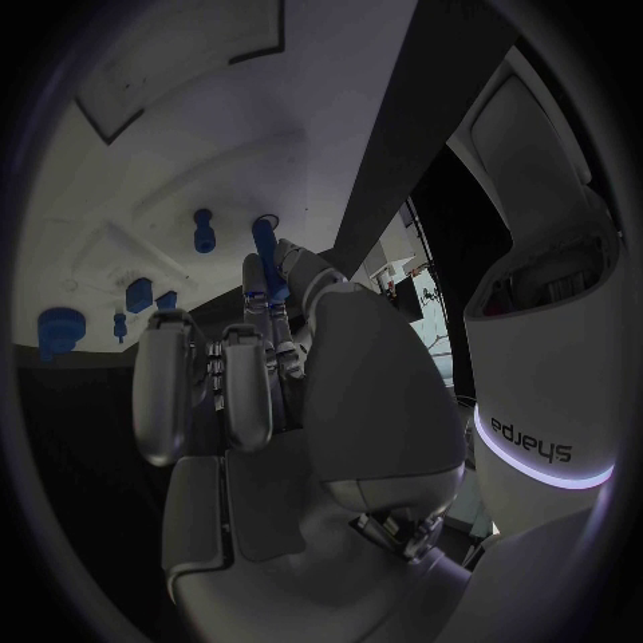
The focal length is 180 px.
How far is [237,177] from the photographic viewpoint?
86mm

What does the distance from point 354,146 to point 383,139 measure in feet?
0.086

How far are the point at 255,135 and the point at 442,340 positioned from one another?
12.728 feet

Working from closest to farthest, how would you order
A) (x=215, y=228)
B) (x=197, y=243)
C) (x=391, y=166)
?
(x=197, y=243) → (x=215, y=228) → (x=391, y=166)

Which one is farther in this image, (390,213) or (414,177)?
(390,213)

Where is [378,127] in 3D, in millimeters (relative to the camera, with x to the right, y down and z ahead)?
(43, -107, 94)

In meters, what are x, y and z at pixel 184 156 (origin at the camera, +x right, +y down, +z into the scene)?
(-0.066, -0.066, 0.061)

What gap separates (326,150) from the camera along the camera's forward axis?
10.0 centimetres

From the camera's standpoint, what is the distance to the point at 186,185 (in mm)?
73

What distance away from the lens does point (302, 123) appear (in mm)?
77

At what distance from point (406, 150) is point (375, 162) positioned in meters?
0.033

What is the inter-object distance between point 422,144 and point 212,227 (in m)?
0.187

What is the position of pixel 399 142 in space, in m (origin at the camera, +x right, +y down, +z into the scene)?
(0.068, -0.117, 0.111)

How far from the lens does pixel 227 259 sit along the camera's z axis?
0.518 feet

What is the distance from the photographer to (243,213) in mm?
115

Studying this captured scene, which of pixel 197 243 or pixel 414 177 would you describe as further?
pixel 414 177

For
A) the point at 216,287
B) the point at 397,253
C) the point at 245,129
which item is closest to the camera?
the point at 245,129

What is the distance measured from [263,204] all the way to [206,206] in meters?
0.040

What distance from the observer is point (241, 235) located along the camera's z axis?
136mm

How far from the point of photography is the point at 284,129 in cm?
7.5

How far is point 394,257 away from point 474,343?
1.479 metres

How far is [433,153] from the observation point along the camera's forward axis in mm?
132

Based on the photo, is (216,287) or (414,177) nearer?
(414,177)
